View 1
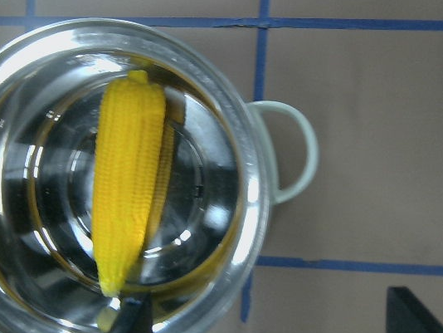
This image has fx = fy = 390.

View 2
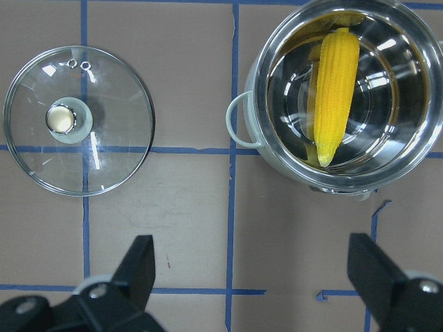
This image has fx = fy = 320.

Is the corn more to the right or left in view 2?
Right.

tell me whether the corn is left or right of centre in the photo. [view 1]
Left.

